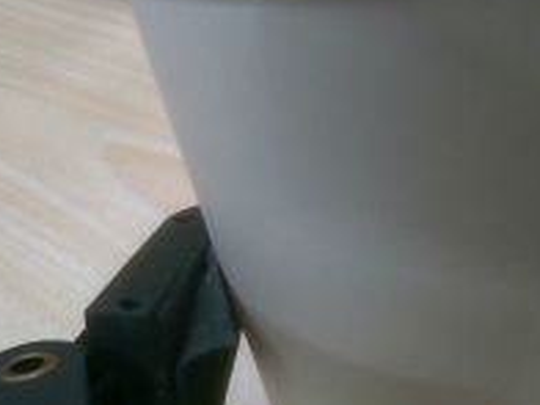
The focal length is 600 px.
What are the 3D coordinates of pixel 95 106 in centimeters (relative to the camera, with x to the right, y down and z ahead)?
(-5.7, -3.2, 21.0)

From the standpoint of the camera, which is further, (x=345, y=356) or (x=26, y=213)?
(x=26, y=213)

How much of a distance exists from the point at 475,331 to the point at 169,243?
0.137 ft

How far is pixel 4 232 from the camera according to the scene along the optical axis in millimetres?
176

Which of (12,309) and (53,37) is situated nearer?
(12,309)

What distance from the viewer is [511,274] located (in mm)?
57

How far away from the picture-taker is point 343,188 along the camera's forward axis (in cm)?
5.4

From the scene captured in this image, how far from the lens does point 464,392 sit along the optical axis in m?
0.067

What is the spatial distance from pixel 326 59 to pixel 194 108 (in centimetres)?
1.7

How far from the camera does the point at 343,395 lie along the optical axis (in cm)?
7.2

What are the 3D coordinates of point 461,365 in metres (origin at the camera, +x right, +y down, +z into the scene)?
(0.021, 0.018, 0.064)

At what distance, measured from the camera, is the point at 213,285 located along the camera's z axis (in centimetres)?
8.1

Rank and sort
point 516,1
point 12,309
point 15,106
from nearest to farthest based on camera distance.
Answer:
point 516,1, point 12,309, point 15,106

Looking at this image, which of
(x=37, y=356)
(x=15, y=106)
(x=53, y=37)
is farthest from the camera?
(x=53, y=37)

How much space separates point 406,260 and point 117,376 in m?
0.034

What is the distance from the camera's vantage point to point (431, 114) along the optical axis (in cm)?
4.8

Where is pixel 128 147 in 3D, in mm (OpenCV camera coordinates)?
(-42, -17, 193)

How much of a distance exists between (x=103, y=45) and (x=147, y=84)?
33 millimetres

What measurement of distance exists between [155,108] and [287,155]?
0.157 meters

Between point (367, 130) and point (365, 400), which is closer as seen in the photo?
point (367, 130)

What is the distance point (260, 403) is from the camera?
0.130 m

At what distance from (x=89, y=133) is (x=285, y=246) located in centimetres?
15.2

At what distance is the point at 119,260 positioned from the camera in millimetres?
163
